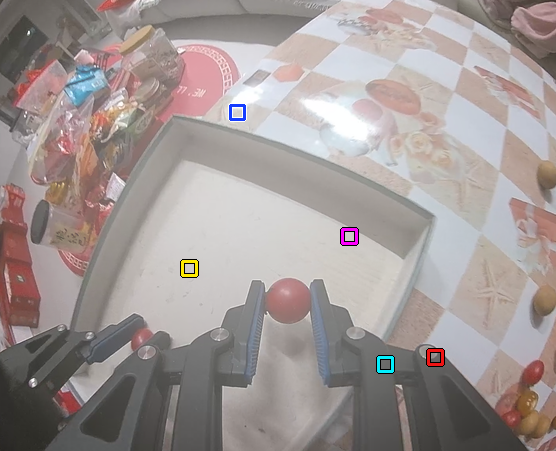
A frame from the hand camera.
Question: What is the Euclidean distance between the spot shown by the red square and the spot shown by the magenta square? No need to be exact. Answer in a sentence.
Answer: The vector from the spot shown by the red square to the spot shown by the magenta square has a length of 4in.

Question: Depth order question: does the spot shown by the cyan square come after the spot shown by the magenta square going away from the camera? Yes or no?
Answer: No.

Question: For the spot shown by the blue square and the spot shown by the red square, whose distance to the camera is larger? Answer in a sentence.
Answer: Of the spot shown by the blue square and the spot shown by the red square, the more remote from the camera is the spot shown by the blue square.

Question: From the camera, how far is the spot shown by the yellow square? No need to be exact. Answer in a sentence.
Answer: From the look of it, the spot shown by the yellow square is 7in from the camera.

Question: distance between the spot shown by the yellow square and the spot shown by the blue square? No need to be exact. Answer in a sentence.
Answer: The segment joining the spot shown by the yellow square and the spot shown by the blue square has a length of 6in.

